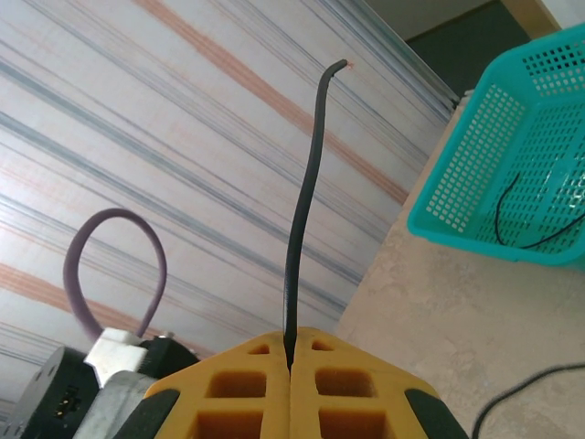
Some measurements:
which farther the point at 223,164 vs the point at 398,201 ... The point at 398,201.
which farther the point at 462,53 vs the point at 468,172 ... The point at 462,53.
which farther the point at 580,262 vs the point at 190,60 ... The point at 190,60.
